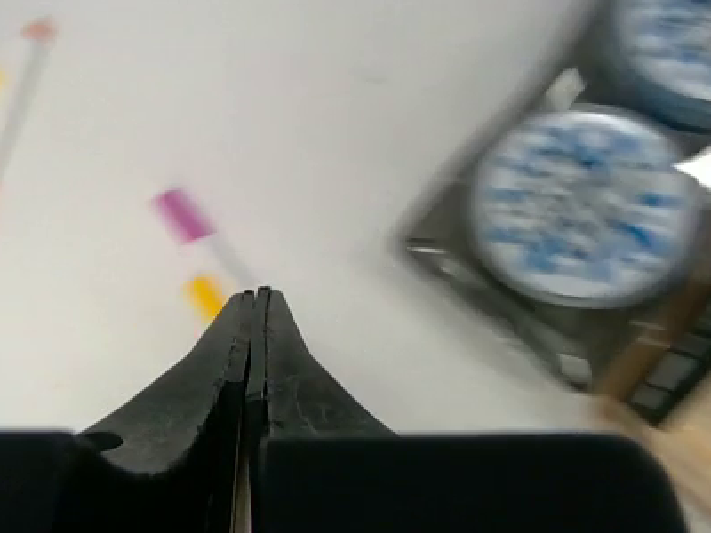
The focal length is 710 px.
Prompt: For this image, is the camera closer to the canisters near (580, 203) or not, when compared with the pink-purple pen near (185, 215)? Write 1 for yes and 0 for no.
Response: 1

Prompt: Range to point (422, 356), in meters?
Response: 0.311

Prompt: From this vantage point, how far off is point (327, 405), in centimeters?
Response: 8.7

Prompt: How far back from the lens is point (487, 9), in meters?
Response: 0.303

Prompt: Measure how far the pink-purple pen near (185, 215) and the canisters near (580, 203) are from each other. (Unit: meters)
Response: 0.189

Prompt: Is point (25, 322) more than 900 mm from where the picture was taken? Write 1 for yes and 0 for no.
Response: 0

